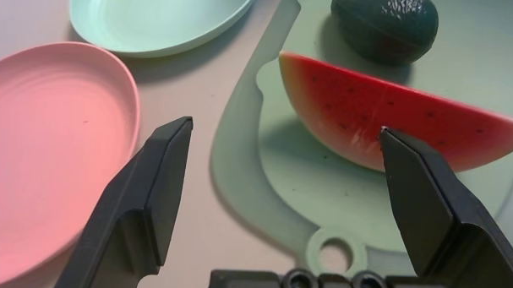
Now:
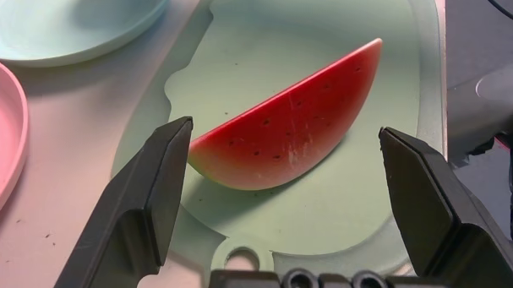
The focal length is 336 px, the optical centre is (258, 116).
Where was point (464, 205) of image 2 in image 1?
on the gripper
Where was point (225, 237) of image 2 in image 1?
[318, 227]
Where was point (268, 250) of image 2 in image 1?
[360, 243]
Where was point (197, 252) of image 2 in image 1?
[292, 238]
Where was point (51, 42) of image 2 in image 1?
[152, 34]
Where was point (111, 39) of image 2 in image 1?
[207, 32]
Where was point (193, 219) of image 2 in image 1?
[287, 206]
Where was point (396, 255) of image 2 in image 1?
hidden
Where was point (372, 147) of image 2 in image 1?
hidden
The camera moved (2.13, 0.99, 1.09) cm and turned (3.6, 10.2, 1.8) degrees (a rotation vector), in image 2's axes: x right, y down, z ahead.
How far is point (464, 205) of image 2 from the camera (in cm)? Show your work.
Match in image 1: it moves with the camera, so can't triangulate
Depth ~ 8.1 cm
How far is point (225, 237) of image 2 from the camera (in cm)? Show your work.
Match in image 1: (318, 227)
Lens distortion: small
Without the rotation = (318, 227) rotated by (-3.6, -10.2, -1.8) degrees = (262, 248)
Shift in x = 262 - 225 = 37 px
Pixels from centre = 262 - 258 = 4 px
Depth = (focal length * move right - pixels from centre * move ahead) / shift = (336 * 2.13 - 4 * 1.09) / 37 = (715.68 - 4.36) / 37 = 711.32 / 37 = 19.2 cm
